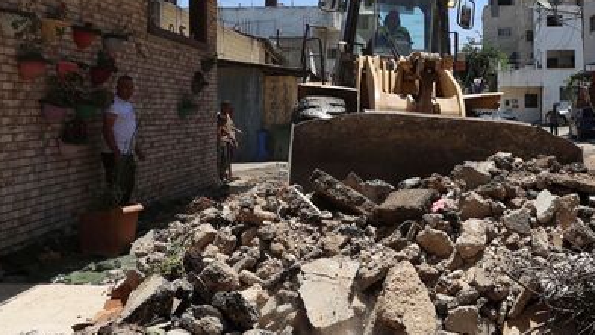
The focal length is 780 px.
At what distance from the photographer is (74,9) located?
28.3 feet

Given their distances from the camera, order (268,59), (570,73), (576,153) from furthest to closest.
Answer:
(570,73), (268,59), (576,153)

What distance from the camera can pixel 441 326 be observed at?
14.6 feet

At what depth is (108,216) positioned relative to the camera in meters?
7.85

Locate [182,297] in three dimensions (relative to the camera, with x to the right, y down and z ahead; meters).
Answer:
(-0.70, 0.80, 4.90)

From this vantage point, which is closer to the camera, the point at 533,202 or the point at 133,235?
the point at 533,202

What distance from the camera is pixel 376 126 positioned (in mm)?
6776

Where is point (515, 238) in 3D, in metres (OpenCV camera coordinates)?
(1.48, 0.48, 5.15)

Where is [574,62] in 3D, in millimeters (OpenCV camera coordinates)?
(16880, -6367, 45664)

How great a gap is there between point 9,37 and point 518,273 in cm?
501

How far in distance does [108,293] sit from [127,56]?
15.8 ft

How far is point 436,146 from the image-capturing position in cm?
682

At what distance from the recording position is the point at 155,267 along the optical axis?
19.3ft

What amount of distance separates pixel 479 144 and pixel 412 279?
2555mm

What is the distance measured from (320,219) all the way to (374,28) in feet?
15.1

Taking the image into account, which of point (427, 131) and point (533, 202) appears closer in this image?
point (533, 202)

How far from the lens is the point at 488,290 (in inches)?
177

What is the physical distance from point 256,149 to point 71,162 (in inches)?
502

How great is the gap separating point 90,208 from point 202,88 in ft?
15.7

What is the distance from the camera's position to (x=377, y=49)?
9.75 m

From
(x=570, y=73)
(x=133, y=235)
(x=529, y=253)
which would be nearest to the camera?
(x=529, y=253)

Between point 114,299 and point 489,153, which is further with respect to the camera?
point 489,153

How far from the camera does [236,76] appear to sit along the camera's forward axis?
789 inches
